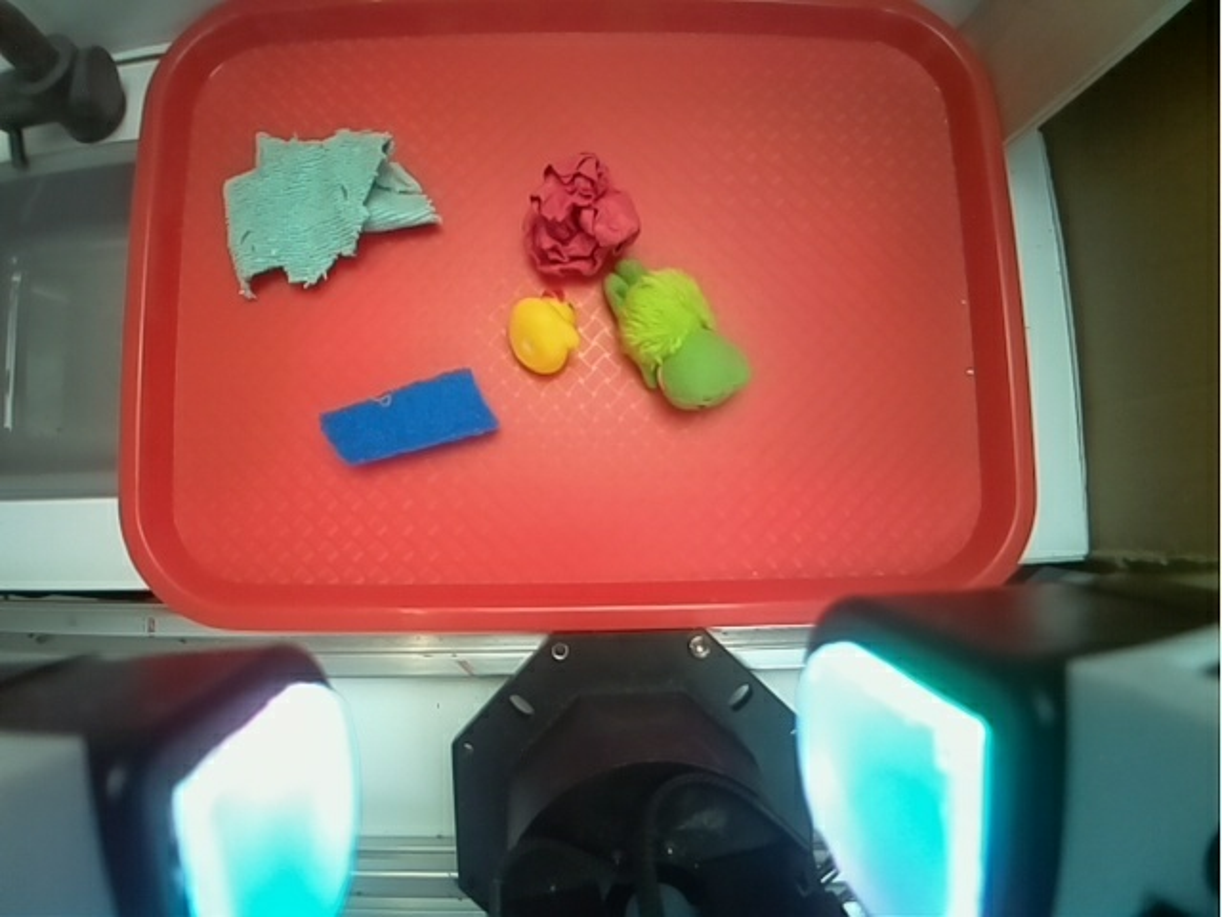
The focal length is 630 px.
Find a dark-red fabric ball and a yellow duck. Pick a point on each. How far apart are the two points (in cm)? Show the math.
Dark-red fabric ball: at (579, 216), depth ~ 26.3 cm
Yellow duck: at (543, 335), depth ~ 26.7 cm
Gap across the image ~ 5.2 cm
Depth gap = 26.7 - 26.3 = 0.4 cm
Total distance = sqrt(gap across the image**2 + depth gap**2) = sqrt(5.2**2 + 0.4**2) = 5.2 cm
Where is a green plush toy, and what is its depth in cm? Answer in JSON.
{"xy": [674, 341], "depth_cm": 25.9}
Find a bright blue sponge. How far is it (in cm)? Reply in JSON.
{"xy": [407, 417], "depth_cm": 26.8}
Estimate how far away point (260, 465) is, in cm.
28.2
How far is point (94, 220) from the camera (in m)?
0.29
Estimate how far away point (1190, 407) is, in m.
0.24
